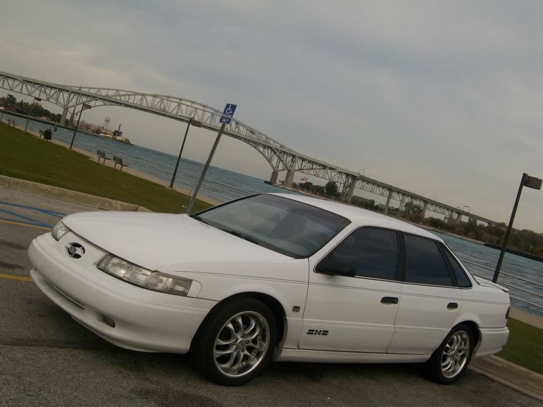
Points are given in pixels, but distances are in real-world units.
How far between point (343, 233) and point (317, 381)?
4.28 ft

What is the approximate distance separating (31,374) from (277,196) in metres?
2.93

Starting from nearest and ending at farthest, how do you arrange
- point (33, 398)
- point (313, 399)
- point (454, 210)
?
point (33, 398) < point (313, 399) < point (454, 210)

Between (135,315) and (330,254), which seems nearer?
(135,315)

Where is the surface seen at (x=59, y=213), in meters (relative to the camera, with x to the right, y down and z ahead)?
(-3.79, 0.18, 9.73)

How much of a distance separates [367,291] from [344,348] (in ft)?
1.72

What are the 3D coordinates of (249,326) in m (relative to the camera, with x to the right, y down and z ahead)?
(-0.16, 0.90, 3.98)

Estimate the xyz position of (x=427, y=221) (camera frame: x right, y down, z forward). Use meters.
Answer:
(14.49, 1.70, 50.62)

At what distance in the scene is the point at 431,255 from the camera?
5512 millimetres

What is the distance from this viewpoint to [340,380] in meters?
4.93

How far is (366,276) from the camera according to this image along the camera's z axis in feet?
15.5

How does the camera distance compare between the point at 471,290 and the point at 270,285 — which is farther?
the point at 471,290

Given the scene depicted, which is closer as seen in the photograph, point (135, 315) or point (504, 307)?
point (135, 315)

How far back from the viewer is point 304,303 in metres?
4.21

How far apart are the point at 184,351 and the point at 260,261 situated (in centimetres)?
84

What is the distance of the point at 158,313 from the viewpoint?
139 inches

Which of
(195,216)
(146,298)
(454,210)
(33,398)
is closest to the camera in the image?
(33,398)

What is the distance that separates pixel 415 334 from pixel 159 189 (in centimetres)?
2072

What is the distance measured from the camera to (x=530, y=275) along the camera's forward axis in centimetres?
6006

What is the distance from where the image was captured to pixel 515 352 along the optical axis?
7.92 meters

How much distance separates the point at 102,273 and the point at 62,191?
9043 mm

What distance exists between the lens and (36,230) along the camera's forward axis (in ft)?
24.7

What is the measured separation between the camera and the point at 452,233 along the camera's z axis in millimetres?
53219
